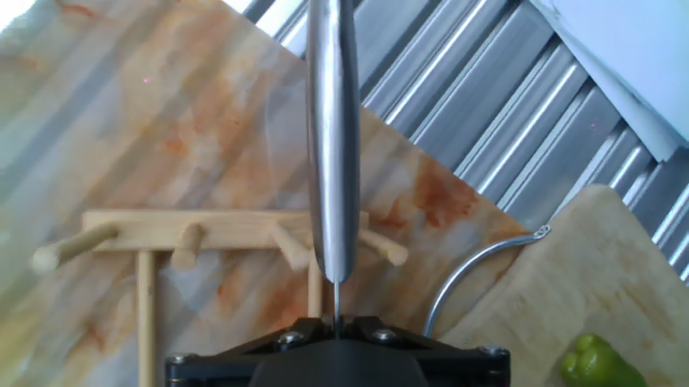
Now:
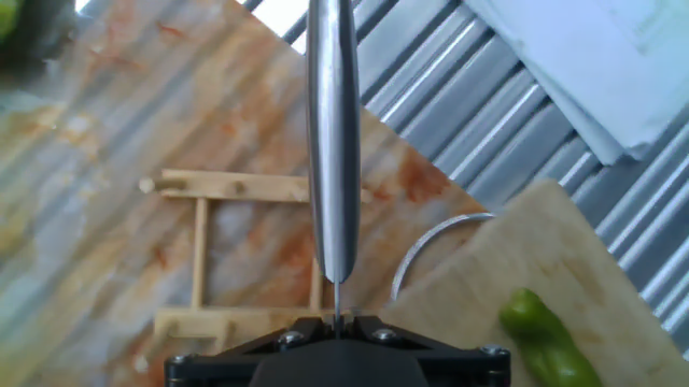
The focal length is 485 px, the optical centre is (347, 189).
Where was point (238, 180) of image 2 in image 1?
[195, 220]
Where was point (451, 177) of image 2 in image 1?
[479, 191]
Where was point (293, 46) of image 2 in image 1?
[258, 25]
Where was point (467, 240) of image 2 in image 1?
[507, 271]
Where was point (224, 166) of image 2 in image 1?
[175, 200]
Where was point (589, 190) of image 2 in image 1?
[641, 194]
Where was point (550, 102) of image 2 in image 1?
[593, 85]
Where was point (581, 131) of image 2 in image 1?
[630, 120]
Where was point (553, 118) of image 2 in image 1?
[597, 106]
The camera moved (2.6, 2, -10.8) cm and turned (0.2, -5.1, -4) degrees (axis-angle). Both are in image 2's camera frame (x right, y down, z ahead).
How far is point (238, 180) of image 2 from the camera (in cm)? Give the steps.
Match in image 1: (195, 220)
Lens distortion: small
Corrected for the turn = (195, 220) rotated by (-0.2, 5.1, 4) degrees = (239, 212)
Parallax in y = 212 - 180 = 32 px
Pixels from centre = 212 - 189 = 23 px
Depth = (focal length × move down - pixels from centre × move ahead) / parallax = (485 × 2 - 23 × (-10.8)) / 32 = (970 - (-248.4)) / 32 = 1218.4 / 32 = 38.1 cm
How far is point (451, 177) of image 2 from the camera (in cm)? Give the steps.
Match in image 1: (479, 191)
Lens distortion: small
Corrected for the turn = (479, 191) rotated by (-0.2, 5.1, 4) degrees = (526, 204)
Parallax in x = 526 - 451 = 75 px
Pixels from centre = 526 - 347 = 179 px
Depth = (focal length × move right - pixels from centre × move ahead) / parallax = (485 × 2.6 - 179 × (-10.8)) / 75 = (1261 - (-1933.2)) / 75 = 3194.2 / 75 = 42.6 cm
